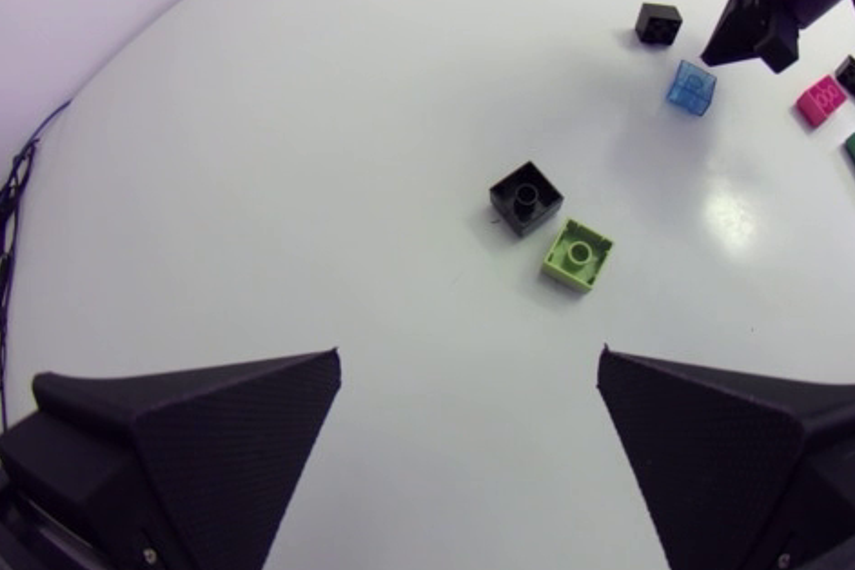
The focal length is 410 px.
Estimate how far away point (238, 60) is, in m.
0.324
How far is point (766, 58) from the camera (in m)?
0.166
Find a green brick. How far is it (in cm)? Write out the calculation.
Position in the image: (579, 251)
Edges: (554, 243), (600, 269)
Size in the image = √((600 - 554)² + (269 - 243)²) = 53 px
Physical size ≈ 3.2 cm
Depth = focal length · physical size / size in the image = 410 · 3.2 / 53 = 24.8 cm
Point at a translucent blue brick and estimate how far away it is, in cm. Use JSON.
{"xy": [692, 91], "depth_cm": 25.3}
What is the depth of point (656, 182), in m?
0.256
